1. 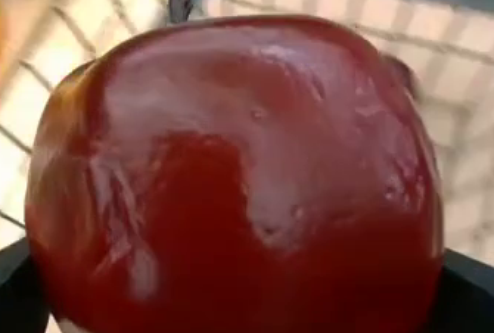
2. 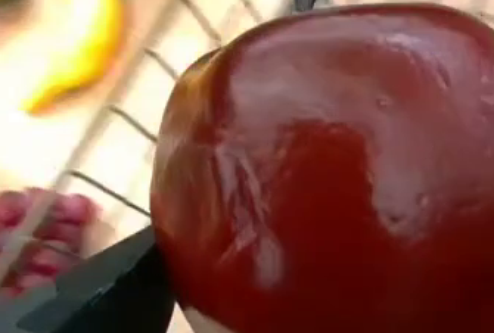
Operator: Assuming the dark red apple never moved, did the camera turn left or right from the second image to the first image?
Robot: right
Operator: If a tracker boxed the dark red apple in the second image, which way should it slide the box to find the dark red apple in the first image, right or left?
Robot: left
